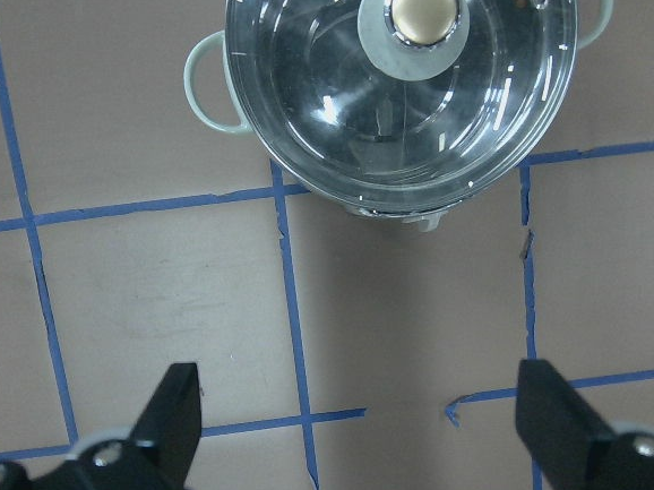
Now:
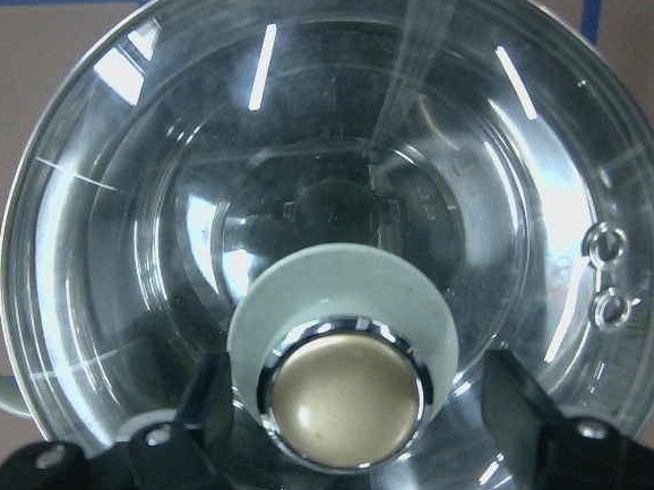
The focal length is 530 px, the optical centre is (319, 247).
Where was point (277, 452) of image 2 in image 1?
on the gripper
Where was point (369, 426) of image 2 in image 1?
[437, 15]
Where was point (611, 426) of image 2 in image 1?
on the gripper
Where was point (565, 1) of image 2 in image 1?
out of view
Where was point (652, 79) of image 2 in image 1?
out of view
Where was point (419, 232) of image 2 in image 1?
hidden
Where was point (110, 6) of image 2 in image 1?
out of view
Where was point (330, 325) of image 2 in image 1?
out of view
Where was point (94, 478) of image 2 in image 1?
on the gripper
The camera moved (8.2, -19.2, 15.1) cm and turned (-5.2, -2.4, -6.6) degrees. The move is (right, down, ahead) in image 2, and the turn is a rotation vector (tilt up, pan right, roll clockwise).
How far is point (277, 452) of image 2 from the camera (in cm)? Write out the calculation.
Match in image 1: it moves with the camera, so can't triangulate
Depth by eye ≈ 9.9 cm
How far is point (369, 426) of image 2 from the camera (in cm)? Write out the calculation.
Match in image 1: (437, 15)
Lens distortion: small
With the camera's turn undone = (437, 15) rotated by (5.2, 2.4, 6.6) degrees = (497, -30)
Parallax in y = -30 - 426 = -456 px
Pixels from centre = -30 - 247 = -277 px
Depth = (focal length * move down - pixels from centre * move ahead) / parallax = (530 * (-19.2) - (-277) * 15.1) / (-456) = (-10176 - (-4182.7)) / (-456) = -5993.3 / (-456) = 13.1 cm
